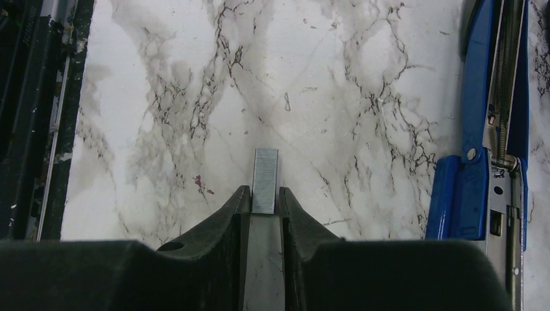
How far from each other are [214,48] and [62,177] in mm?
123

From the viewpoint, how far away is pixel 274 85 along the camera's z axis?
177mm

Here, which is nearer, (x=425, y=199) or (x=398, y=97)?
(x=425, y=199)

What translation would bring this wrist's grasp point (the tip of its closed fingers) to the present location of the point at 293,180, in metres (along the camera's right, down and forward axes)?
(0.015, -0.006, 0.008)

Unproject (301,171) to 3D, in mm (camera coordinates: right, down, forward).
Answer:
(14, 8, 159)

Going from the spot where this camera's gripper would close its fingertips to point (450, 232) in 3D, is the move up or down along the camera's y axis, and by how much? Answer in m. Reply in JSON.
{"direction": "down", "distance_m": 0.018}

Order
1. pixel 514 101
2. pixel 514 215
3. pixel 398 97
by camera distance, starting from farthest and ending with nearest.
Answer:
1. pixel 398 97
2. pixel 514 101
3. pixel 514 215

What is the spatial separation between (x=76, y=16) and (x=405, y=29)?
0.23m

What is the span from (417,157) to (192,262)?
150 millimetres

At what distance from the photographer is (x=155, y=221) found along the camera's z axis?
0.492ft

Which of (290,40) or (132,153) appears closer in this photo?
(132,153)

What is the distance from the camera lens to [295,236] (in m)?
0.08

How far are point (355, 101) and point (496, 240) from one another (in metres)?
0.10

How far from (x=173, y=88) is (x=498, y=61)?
0.19 metres

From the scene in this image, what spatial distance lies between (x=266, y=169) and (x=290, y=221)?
64 mm

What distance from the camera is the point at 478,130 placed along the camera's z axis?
14.1 centimetres

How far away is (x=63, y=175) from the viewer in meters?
0.17

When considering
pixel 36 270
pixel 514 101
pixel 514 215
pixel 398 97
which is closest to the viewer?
pixel 36 270

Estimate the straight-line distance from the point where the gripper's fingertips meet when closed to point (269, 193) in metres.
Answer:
0.003

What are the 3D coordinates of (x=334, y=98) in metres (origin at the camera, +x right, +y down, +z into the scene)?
(0.036, -0.036, 0.174)

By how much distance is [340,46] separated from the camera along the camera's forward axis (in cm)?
18.7

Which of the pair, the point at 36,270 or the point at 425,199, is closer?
the point at 36,270

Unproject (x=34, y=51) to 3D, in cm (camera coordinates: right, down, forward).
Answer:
(-16.2, -7.1, 18.7)

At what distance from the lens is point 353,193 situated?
0.507 ft

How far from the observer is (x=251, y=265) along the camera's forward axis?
143 millimetres

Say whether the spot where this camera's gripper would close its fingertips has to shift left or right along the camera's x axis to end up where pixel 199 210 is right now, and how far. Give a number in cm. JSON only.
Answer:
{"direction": "left", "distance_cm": 3.6}

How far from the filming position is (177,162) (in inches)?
6.32
